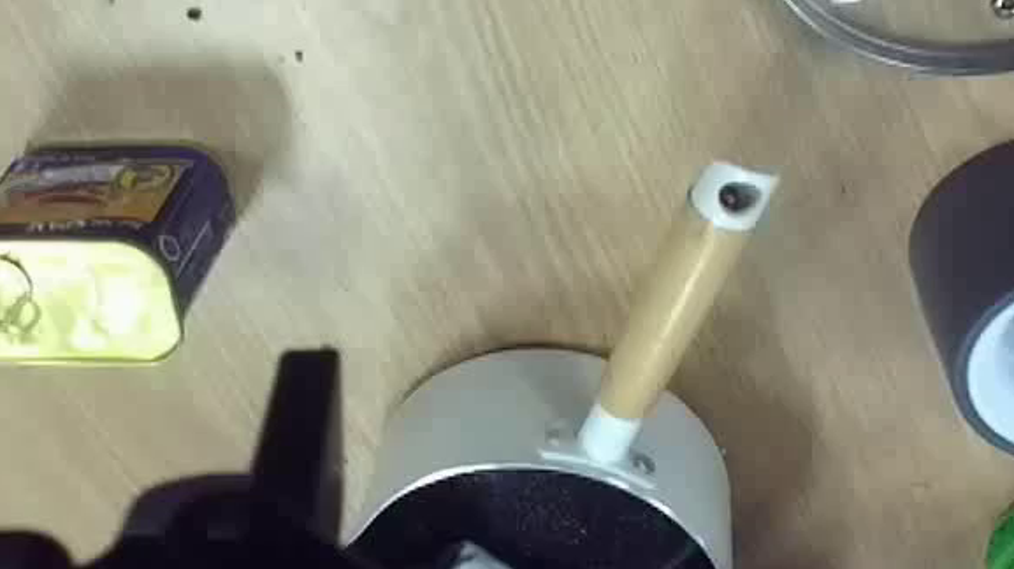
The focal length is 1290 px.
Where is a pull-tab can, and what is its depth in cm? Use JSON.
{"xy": [83, 255], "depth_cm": 47.5}
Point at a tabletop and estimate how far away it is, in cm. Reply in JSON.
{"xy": [463, 43], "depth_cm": 49.0}
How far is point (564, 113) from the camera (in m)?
0.50
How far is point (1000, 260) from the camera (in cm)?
44.0
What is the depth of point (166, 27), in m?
0.50
